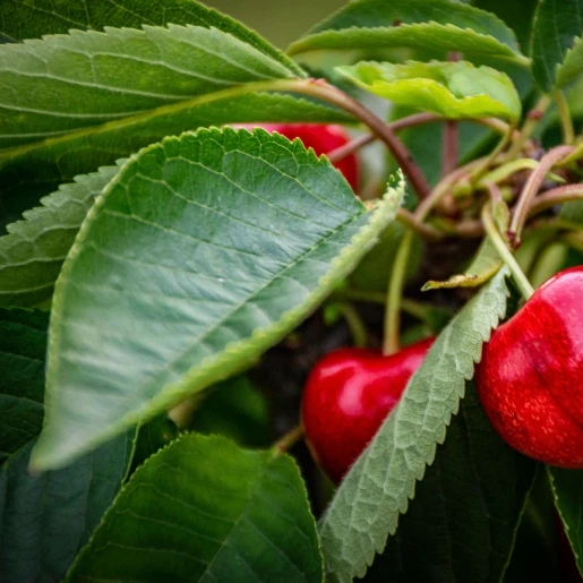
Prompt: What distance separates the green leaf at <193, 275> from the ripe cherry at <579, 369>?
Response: 4.6 cm

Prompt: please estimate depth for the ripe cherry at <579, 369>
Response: 10.2 cm

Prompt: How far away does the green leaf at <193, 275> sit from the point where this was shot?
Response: 9.5 cm

